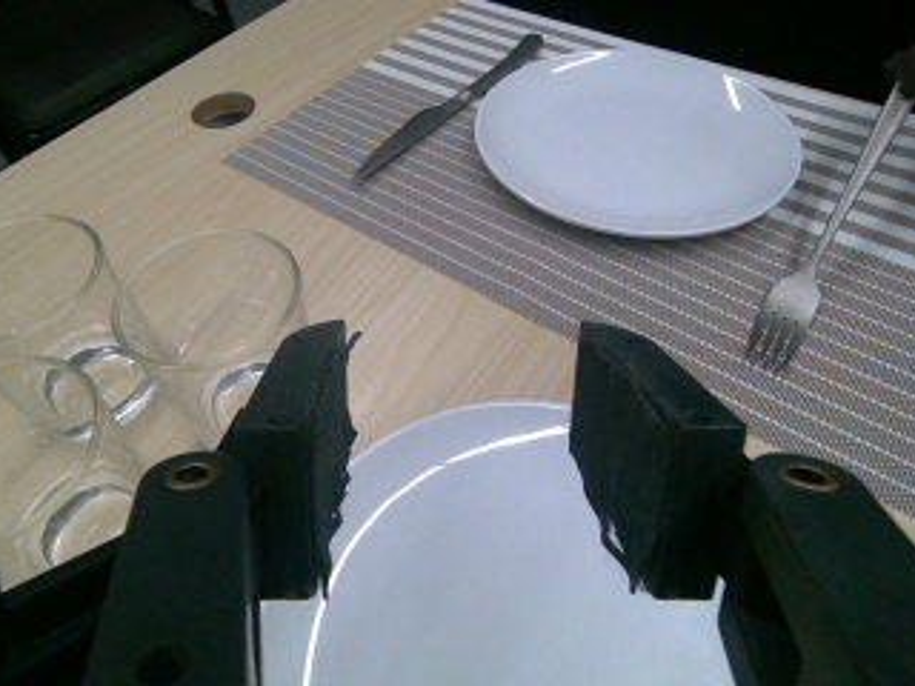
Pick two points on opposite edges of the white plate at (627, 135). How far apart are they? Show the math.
Actual size ≈ 19.9 cm
Opposite edges: (478, 142), (799, 142)
Apparent size = 799 - 478 = 321 px
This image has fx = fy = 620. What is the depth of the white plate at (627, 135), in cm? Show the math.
Distance from the camera = focal length × actual size / apparent size = 620 × 19.9 / 321 = 38.4 cm
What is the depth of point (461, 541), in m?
0.255
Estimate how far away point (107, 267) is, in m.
0.265
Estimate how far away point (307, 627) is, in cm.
22.9
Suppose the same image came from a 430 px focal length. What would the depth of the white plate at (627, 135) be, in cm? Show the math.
Distance from the camera = focal length × actual size / apparent size = 430 × 19.9 / 321 = 26.7 cm
